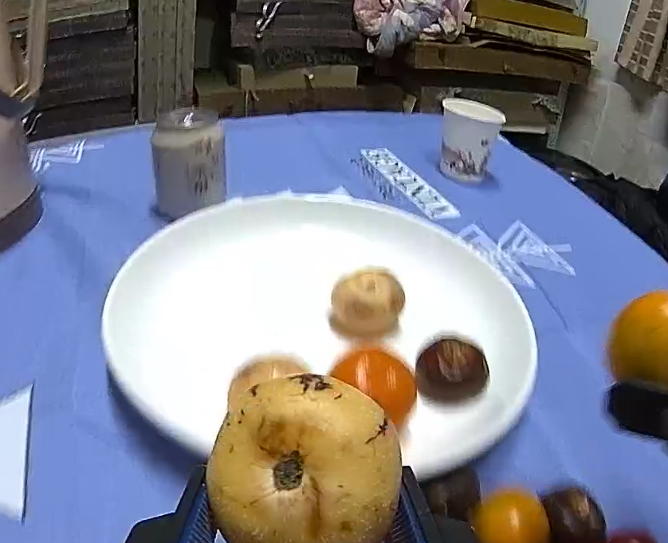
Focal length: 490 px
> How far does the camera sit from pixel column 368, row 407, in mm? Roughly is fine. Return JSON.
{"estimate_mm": 100}
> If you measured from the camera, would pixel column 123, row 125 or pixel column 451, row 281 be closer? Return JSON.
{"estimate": "pixel column 451, row 281"}
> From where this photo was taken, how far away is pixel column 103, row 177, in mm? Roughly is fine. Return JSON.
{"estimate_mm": 485}
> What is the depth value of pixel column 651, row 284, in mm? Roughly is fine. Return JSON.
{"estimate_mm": 414}
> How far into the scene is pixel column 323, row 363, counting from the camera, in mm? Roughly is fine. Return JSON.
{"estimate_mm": 283}
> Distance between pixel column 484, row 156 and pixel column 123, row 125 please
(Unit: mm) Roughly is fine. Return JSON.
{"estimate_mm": 1122}
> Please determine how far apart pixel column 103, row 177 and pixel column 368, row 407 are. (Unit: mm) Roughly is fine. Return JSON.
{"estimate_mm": 482}
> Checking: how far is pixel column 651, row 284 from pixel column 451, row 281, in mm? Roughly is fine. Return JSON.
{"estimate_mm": 239}
